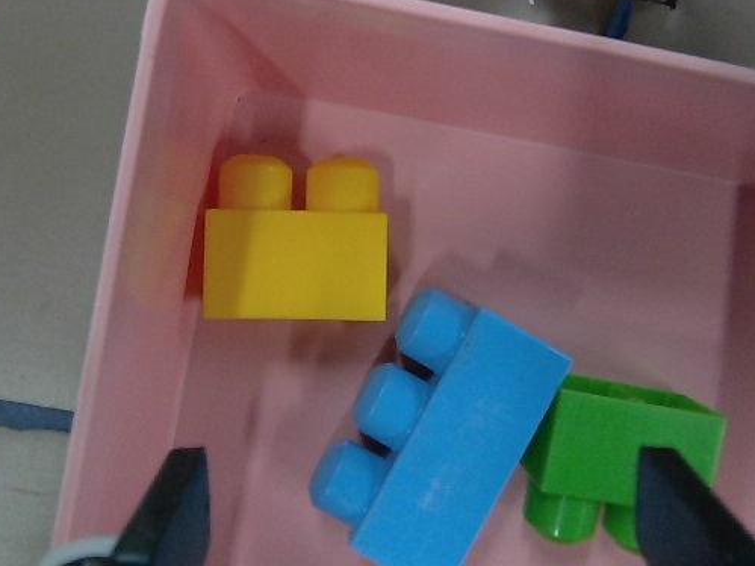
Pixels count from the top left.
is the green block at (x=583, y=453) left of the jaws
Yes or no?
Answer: No
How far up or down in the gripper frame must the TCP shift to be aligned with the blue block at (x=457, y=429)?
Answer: The gripper's vertical error to the blue block at (x=457, y=429), expressed in its own frame, is 2.9 centimetres down.
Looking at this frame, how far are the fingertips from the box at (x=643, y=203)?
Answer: The gap is 17.2 centimetres.
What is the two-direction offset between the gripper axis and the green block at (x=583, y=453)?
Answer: It's 6.1 centimetres right and 3.9 centimetres down in the gripper's frame.
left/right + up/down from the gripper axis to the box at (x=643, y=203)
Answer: The sideways and vertical offset from the gripper's axis to the box at (x=643, y=203) is 9.8 centimetres right and 4.4 centimetres up.
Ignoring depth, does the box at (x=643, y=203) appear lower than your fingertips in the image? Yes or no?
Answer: No.
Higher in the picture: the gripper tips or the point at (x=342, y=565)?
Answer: The gripper tips are higher in the picture.
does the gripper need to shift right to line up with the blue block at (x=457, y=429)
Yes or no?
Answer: Yes
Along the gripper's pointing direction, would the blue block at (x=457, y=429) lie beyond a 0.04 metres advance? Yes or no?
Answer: Yes
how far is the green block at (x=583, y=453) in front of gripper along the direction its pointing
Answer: Approximately 8.2 centimetres.
